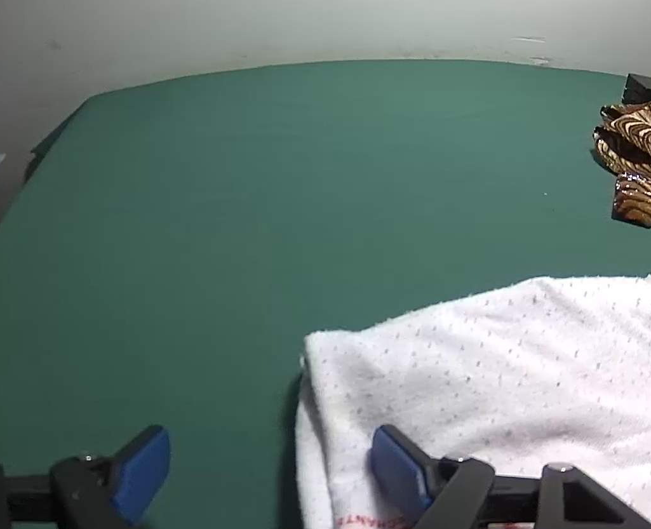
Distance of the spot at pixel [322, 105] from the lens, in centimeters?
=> Roughly 43.4 centimeters from the viewpoint.
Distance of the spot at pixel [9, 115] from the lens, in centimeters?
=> Roughly 51.8 centimeters from the viewpoint.
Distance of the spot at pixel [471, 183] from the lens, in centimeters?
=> Roughly 33.5 centimeters from the viewpoint.
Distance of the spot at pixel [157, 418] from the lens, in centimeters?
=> Roughly 20.8 centimeters from the viewpoint.
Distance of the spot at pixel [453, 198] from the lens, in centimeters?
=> Roughly 32.3 centimeters from the viewpoint.
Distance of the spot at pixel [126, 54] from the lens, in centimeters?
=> Roughly 49.7 centimeters from the viewpoint.
